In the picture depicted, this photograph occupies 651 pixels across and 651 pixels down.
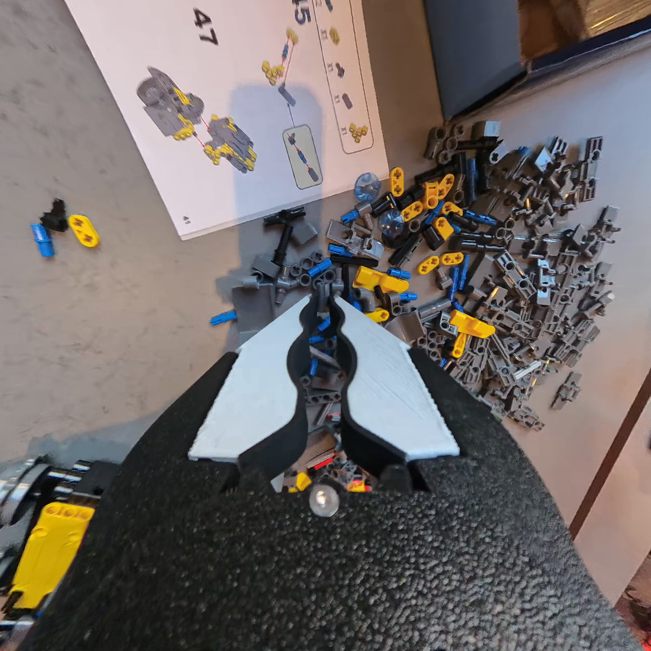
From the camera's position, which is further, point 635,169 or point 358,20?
point 635,169

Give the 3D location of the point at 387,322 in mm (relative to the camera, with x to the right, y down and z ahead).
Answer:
(42, -2, 186)

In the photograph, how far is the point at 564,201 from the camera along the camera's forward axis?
0.613ft

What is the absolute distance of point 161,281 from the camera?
15.7 centimetres

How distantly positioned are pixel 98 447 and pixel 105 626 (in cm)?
18.9

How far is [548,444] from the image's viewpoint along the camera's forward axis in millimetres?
268

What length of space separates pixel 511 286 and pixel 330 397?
0.150 meters

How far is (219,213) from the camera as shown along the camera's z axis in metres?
0.152

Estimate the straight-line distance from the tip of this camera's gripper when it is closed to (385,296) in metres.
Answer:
0.051

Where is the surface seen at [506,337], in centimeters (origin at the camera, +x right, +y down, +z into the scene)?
(13.9, 0.9, 20.9)

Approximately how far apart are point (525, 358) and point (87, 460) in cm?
32.3

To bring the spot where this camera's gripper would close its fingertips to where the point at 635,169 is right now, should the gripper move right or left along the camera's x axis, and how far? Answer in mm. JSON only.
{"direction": "right", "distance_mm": 220}

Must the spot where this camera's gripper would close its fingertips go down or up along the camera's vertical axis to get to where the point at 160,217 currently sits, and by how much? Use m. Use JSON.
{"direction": "up", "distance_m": 0.044}

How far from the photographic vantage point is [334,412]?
207 millimetres

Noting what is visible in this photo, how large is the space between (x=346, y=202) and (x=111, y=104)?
0.123 meters

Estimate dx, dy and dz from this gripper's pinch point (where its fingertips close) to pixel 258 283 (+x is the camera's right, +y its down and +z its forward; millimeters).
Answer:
(-38, -10, 5)

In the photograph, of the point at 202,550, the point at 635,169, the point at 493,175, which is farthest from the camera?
the point at 635,169

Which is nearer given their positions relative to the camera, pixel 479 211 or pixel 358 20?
pixel 358 20

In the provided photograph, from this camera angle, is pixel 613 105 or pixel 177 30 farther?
pixel 613 105

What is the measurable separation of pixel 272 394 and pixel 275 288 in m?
0.099

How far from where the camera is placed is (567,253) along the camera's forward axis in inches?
7.59

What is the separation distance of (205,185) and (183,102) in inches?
1.43

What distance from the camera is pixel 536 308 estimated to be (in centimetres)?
20.6

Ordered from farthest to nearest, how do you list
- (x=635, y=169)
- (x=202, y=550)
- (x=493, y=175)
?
(x=635, y=169) → (x=493, y=175) → (x=202, y=550)

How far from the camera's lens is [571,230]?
0.193m

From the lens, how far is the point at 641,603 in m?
2.128

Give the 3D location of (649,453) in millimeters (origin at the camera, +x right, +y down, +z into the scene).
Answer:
(363, 143, 306)
